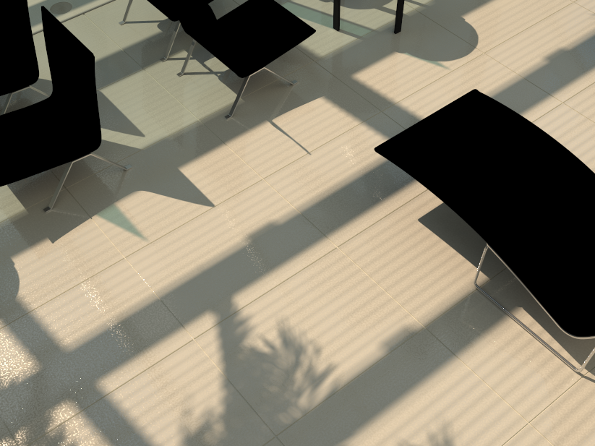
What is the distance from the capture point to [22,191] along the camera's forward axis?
4650 millimetres

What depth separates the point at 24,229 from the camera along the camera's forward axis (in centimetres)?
441

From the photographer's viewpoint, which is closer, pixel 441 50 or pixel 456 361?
pixel 456 361

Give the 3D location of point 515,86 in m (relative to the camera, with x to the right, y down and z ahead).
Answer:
(1.72, -1.05, 5.28)

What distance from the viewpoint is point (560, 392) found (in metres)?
3.43

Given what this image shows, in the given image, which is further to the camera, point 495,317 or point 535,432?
point 495,317

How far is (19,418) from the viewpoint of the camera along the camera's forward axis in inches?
135

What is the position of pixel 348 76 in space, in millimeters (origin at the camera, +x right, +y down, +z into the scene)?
(415, -1140, 5417)

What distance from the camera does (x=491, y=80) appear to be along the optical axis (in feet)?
17.5

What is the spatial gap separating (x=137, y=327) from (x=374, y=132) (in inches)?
91.2

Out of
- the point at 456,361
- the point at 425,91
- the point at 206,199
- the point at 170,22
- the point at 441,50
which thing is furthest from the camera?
the point at 170,22

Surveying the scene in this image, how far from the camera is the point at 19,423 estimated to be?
11.2 ft

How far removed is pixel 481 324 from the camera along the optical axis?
3.76 m

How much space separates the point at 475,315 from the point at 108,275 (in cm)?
234

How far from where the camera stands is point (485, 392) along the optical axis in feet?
11.3

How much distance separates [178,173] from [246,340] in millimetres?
1528

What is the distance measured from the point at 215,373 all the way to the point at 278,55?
2.60 m

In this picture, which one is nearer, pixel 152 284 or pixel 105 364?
pixel 105 364

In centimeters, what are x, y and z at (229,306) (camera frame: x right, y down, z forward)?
(-42, 51, 391)

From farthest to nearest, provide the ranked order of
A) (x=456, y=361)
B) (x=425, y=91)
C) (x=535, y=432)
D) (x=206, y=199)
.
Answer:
(x=425, y=91), (x=206, y=199), (x=456, y=361), (x=535, y=432)

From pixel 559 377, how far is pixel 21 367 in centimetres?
314

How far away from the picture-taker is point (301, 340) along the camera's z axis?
12.2ft

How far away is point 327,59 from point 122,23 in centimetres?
185
